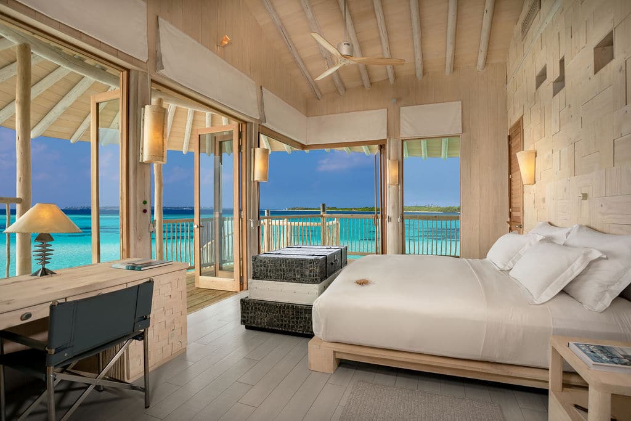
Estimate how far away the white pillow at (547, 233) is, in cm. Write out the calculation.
Opposite edges: (532, 228), (566, 239)
Real size ≈ 29.7 cm
Size in the image = √((566 − 532)² + (239 − 228)²) = 36 px
Focal length ≈ 330 px
Depth = focal length × real size ÷ size in the image = 330 × 29.7 ÷ 36 = 272.2 cm
